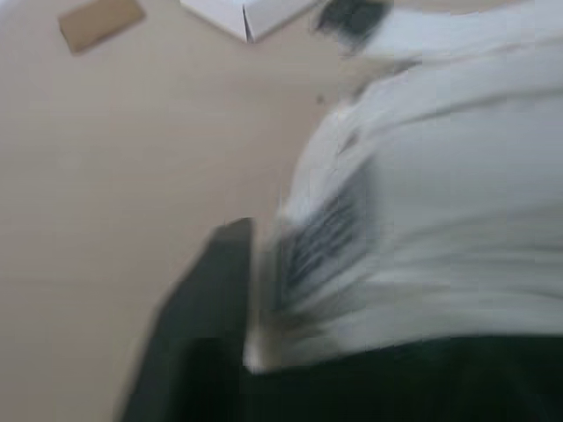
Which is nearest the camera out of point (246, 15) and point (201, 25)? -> point (246, 15)
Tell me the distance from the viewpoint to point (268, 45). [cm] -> 28.6 cm
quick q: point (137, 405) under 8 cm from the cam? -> yes
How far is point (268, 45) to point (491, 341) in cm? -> 27.1 cm
